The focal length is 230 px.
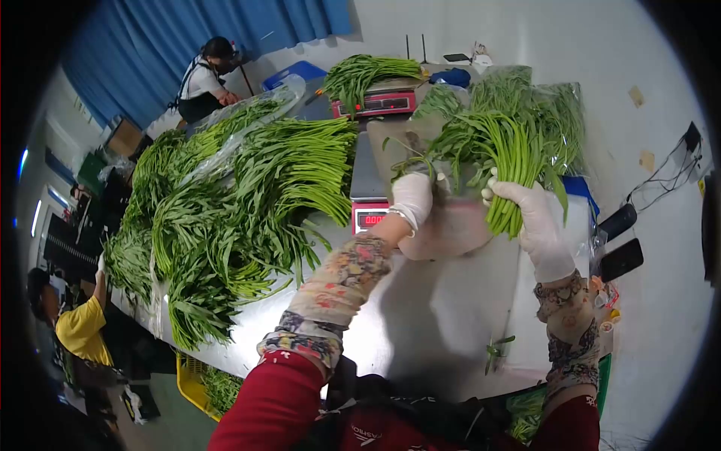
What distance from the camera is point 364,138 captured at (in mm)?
566

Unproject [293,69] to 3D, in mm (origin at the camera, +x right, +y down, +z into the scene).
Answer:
(-643, -1382, 1571)

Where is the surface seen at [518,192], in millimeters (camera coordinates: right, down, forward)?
(177, -42, 227)

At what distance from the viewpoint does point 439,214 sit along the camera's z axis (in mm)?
467

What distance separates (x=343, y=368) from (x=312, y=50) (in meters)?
2.199

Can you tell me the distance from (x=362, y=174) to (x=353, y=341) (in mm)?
388

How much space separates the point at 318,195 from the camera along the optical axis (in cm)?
58.5

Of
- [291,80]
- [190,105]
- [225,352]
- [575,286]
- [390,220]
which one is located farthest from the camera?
[190,105]

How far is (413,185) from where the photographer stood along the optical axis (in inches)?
14.96

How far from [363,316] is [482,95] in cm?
75.0

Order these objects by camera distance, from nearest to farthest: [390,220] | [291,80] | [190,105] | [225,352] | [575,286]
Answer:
[575,286] → [390,220] → [225,352] → [291,80] → [190,105]

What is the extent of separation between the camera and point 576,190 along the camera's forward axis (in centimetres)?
47.7

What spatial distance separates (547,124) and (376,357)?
79.7 cm

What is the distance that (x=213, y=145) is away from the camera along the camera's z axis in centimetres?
73.3

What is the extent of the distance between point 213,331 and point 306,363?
0.536 meters

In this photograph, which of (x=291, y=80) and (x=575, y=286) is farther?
(x=291, y=80)

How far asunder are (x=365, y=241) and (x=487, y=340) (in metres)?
0.382

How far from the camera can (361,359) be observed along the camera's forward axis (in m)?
0.465

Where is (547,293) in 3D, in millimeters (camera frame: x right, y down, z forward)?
(234, 84, 223)

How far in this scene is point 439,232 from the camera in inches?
17.67

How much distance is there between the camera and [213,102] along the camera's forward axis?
1.607 m

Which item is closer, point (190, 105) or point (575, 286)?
point (575, 286)

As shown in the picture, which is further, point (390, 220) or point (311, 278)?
point (390, 220)
